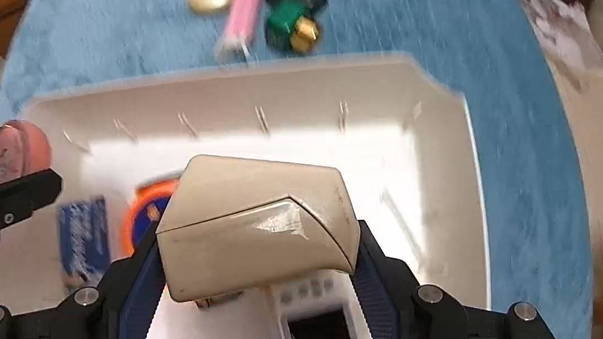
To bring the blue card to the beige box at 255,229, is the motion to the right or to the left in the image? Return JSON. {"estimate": "right"}
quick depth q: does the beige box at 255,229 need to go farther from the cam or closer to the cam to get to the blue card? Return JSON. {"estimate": "farther"}
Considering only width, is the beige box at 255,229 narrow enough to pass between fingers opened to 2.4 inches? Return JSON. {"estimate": true}
